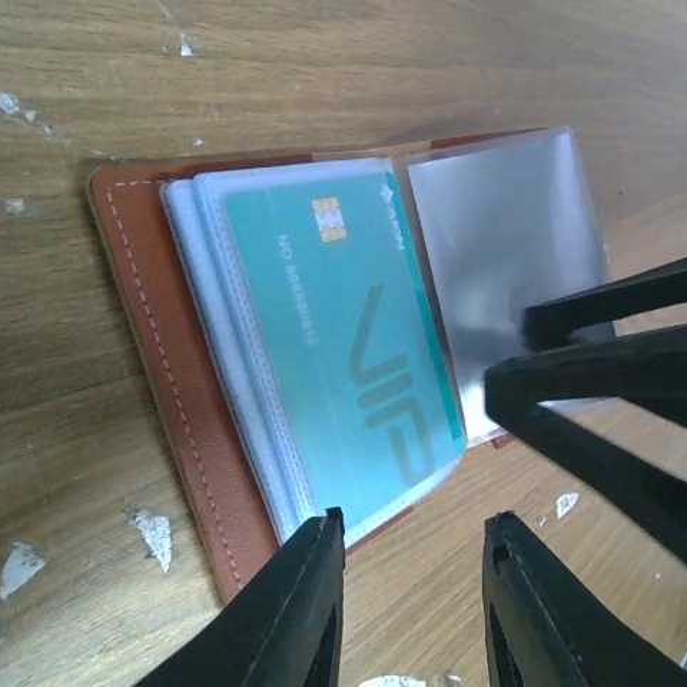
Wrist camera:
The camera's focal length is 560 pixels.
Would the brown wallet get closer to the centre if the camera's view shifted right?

no

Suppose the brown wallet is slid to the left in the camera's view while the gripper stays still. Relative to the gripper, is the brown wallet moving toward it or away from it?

away from it

